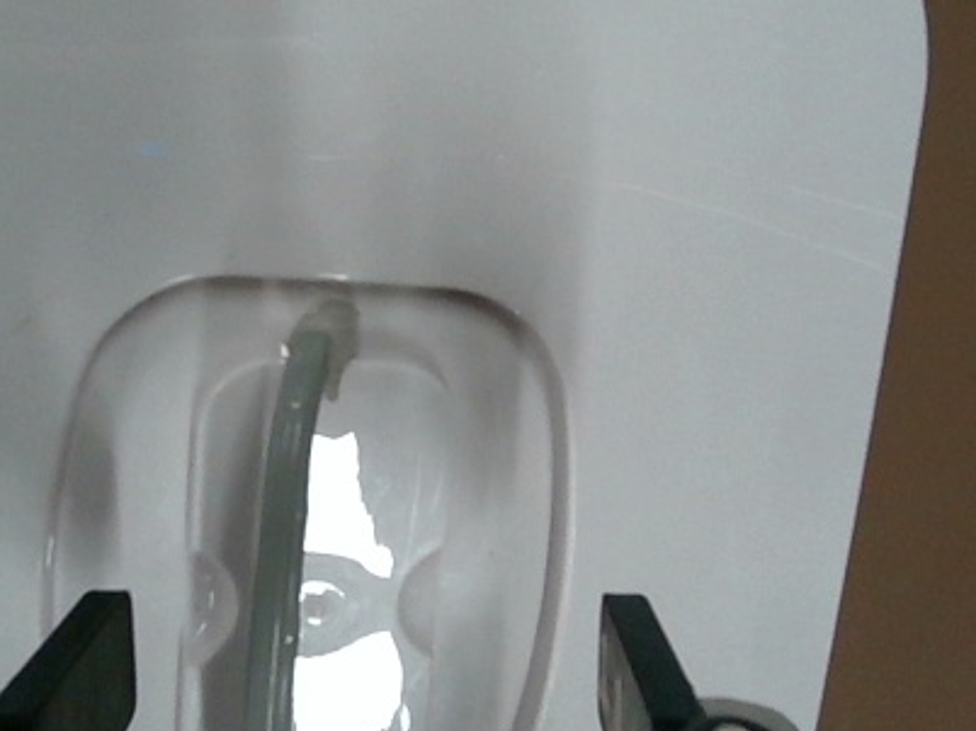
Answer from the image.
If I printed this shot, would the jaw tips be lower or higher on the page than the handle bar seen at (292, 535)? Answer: Lower
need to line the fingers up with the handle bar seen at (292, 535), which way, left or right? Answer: Left
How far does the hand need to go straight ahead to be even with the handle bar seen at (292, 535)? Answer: 3.5 centimetres
